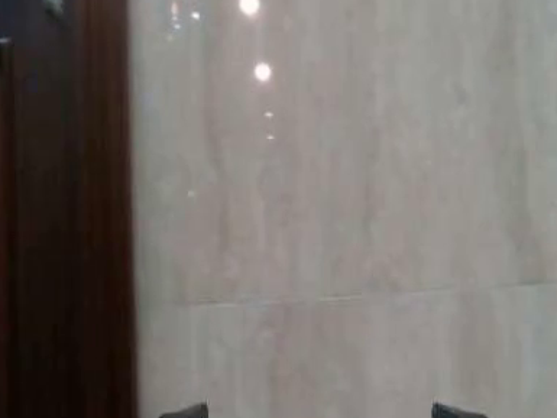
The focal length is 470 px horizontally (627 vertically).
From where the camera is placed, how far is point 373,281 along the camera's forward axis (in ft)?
1.642

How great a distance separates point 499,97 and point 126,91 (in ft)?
1.314

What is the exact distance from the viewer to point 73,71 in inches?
20.59

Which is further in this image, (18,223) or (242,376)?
(18,223)

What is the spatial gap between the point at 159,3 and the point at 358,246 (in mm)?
294

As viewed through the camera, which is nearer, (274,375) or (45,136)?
(274,375)

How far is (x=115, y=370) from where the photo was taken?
486 millimetres

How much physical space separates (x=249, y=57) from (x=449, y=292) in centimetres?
29.0

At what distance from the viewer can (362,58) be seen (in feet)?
1.709

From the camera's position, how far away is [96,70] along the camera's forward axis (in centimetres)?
51.3

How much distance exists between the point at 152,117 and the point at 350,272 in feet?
0.821

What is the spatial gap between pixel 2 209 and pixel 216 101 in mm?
320

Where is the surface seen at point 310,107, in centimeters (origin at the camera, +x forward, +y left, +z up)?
(51.9, -3.6, 8.2)

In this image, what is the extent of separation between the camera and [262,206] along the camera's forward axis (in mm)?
513

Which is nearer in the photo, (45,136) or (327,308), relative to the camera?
(327,308)

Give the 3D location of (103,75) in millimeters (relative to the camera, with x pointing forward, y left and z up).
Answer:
(511, 183, 104)

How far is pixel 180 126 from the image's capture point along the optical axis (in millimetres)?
524

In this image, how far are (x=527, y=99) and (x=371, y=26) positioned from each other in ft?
0.591

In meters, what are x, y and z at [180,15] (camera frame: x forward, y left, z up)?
(0.533, 0.106, 0.157)

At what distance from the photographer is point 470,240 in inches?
19.63

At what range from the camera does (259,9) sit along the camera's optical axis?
1.739 ft
